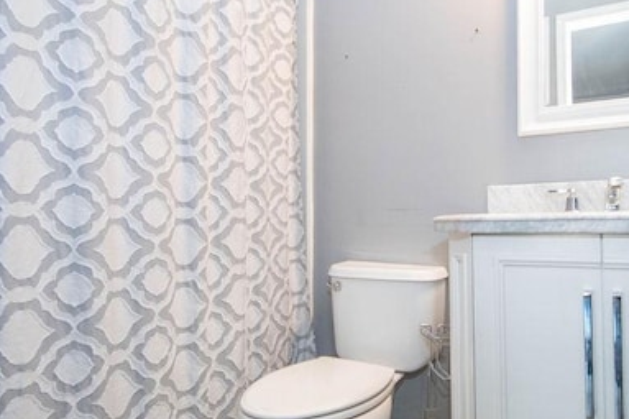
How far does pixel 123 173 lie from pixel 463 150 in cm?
102

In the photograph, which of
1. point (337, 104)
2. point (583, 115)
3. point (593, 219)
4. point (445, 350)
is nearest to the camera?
point (593, 219)

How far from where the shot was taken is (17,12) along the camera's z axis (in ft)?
3.30

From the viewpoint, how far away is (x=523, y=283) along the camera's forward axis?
0.89 m

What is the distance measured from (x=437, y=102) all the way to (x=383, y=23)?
0.39 m

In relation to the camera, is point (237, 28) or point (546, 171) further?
point (237, 28)

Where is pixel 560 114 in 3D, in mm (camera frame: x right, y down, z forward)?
(762, -295, 1211)

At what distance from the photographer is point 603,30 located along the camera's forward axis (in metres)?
1.15

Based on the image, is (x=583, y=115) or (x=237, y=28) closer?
(x=583, y=115)

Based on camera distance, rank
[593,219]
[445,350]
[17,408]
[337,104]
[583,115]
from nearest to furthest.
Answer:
1. [593,219]
2. [17,408]
3. [583,115]
4. [445,350]
5. [337,104]

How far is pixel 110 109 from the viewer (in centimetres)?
116

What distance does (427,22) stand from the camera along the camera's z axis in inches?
58.2

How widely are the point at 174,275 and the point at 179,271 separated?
0.02m

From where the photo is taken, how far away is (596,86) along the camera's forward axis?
1158mm

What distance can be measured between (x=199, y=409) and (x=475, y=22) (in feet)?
4.93

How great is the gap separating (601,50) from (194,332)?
1.47 m

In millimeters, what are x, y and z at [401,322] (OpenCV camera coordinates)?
(288, 363, 1352)

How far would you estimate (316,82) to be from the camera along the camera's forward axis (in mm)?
1785

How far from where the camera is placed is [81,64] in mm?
1103

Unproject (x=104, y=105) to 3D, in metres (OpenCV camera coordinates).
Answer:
(-0.50, -0.25, 1.14)

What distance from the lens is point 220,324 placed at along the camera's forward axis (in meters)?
1.40

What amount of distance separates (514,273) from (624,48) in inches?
31.2
